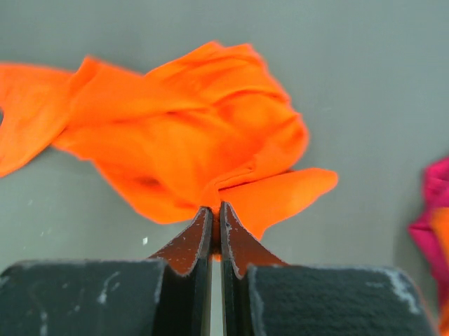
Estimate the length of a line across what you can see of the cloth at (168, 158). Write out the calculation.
Real size ~ 19.9 cm
Opposite edges: (168, 62), (168, 222)
Size in the image = 222 - 62 = 160 px
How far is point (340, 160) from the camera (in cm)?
36.5
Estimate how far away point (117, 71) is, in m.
0.324
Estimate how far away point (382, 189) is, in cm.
36.7
